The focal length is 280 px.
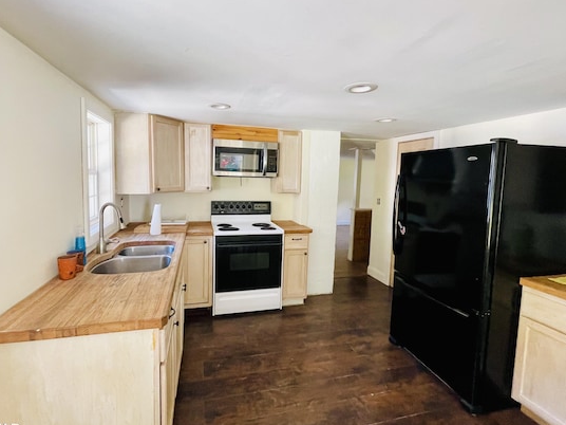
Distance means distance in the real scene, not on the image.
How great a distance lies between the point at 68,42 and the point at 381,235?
4005 mm

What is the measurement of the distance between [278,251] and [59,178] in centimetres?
211

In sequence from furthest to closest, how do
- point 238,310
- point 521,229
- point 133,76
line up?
1. point 238,310
2. point 521,229
3. point 133,76

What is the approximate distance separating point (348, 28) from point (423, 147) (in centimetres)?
290

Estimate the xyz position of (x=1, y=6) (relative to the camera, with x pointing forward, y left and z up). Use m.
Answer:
(0.89, 1.00, 0.73)

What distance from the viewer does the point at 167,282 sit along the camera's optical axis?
1.60 m

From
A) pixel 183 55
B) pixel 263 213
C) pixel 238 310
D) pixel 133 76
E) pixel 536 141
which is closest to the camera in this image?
pixel 183 55

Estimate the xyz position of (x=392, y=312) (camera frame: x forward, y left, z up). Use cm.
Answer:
(271, -102, -93)

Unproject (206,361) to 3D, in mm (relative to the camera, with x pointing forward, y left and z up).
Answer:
(2301, 639, -1214)

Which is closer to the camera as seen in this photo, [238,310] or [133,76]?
[133,76]

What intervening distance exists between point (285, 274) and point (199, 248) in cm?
106

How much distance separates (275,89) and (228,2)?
0.95m

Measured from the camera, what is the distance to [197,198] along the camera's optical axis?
3451 mm

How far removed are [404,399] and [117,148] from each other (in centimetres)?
321

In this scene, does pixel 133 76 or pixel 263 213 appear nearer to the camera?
pixel 133 76

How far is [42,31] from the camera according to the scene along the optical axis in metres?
1.06

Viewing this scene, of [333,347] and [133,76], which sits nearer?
[133,76]

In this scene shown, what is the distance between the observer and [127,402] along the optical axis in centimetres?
122

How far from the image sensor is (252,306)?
123 inches

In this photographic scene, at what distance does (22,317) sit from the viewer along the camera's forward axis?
1138 mm

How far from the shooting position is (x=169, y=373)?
152 centimetres

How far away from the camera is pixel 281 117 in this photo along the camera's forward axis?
2.74 meters

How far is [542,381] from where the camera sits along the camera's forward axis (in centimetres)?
186
